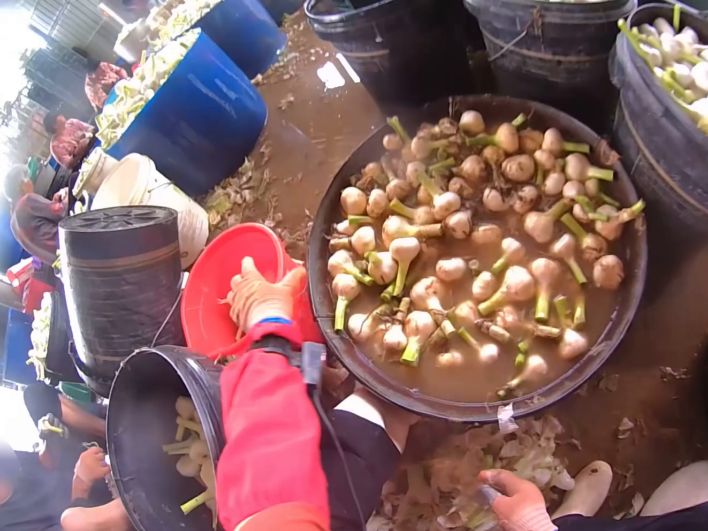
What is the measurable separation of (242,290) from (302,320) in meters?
0.170

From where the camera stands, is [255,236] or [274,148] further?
[274,148]

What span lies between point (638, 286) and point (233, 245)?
0.740m

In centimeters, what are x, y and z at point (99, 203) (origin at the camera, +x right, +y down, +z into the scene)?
(-86.4, -21.4, 86.8)

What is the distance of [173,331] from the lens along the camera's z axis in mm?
671

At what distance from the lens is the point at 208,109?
3.148 ft

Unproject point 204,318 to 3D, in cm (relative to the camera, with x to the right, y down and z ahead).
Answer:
(-33.0, 11.7, 67.7)

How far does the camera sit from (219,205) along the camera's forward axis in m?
1.125

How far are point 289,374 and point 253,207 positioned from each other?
816 mm

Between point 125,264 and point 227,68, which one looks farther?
point 227,68

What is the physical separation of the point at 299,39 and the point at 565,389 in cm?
177.0

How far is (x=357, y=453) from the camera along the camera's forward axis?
396 millimetres

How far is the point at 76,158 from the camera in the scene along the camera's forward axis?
2.146 metres

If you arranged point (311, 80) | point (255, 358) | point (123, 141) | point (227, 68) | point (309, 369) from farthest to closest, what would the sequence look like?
point (311, 80) → point (227, 68) → point (123, 141) → point (309, 369) → point (255, 358)

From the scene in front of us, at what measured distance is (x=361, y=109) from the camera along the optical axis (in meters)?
1.013

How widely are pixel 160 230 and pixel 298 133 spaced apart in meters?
0.654

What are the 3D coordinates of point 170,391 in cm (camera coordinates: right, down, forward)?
(-34.2, 23.4, 51.9)

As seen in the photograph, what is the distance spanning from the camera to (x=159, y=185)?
90.1 centimetres

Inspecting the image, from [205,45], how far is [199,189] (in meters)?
0.561

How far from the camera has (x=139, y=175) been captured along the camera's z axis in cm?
81.5

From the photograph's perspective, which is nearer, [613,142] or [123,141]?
[613,142]

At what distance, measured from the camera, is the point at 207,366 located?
410 millimetres

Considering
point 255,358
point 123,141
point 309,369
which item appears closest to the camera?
point 255,358
